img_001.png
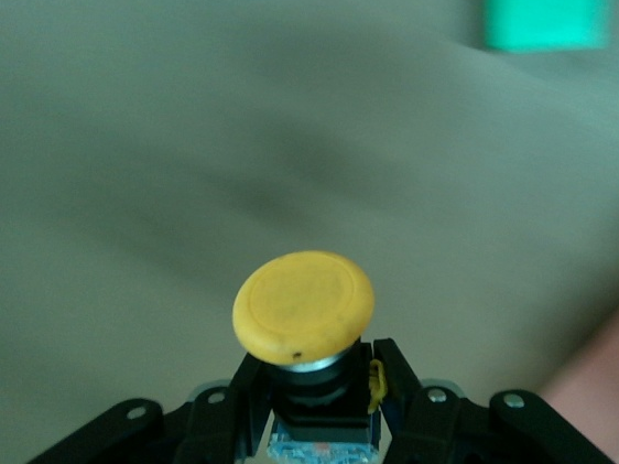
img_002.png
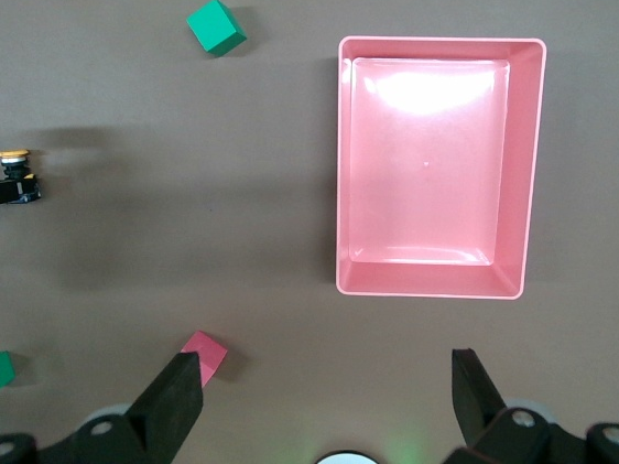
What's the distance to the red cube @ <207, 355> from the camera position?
approx. 664 mm
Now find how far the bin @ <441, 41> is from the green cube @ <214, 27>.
approx. 291 mm
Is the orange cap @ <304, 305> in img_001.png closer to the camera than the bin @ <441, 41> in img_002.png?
yes
